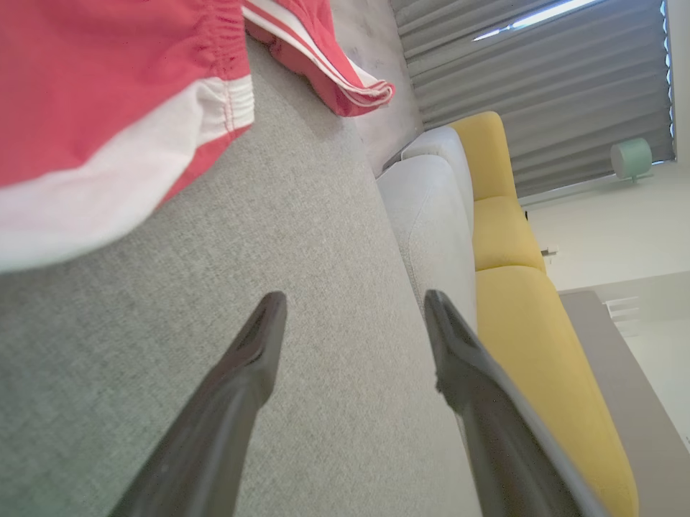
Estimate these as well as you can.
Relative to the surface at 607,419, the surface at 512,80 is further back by 230.2 centimetres.
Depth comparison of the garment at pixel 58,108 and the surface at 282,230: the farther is the surface at 282,230.
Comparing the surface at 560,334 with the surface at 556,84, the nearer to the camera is the surface at 560,334.
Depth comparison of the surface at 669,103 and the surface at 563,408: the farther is the surface at 669,103.
